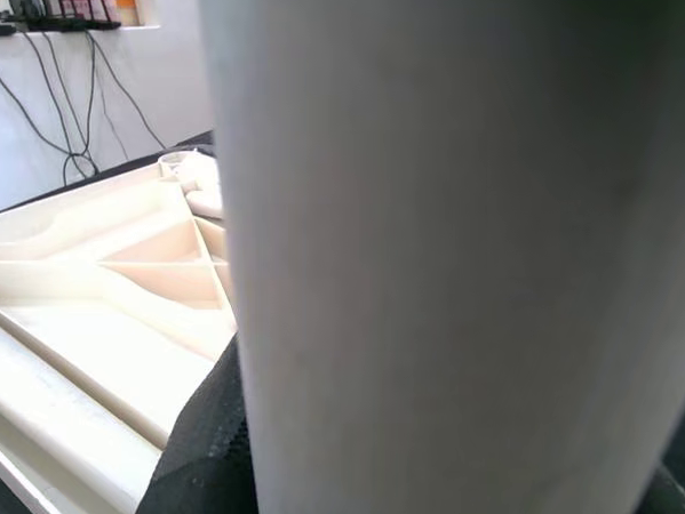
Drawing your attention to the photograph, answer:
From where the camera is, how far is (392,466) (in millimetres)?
62

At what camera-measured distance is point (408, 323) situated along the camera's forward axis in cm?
5.5

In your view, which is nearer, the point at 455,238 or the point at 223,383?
the point at 455,238

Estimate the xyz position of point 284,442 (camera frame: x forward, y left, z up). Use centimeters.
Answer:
(6.6, 0.8, -2.7)

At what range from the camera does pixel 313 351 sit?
0.199ft

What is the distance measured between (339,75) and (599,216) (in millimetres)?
32

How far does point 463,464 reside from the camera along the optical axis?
0.199 ft

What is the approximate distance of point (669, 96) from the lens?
0.046m

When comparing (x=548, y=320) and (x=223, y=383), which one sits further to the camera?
(x=223, y=383)

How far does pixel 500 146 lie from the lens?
0.158 ft

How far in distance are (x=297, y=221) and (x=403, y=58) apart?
0.074ft

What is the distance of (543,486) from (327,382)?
0.032 metres

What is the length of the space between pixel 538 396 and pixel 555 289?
1.4 cm

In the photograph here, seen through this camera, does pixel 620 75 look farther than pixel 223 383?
No

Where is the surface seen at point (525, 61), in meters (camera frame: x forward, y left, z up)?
(0.046, -0.018, 0.019)

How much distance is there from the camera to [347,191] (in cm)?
5.4

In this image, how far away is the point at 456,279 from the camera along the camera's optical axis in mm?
53

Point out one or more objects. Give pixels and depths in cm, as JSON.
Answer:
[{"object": "white leg", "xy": [454, 272], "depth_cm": 5.2}]
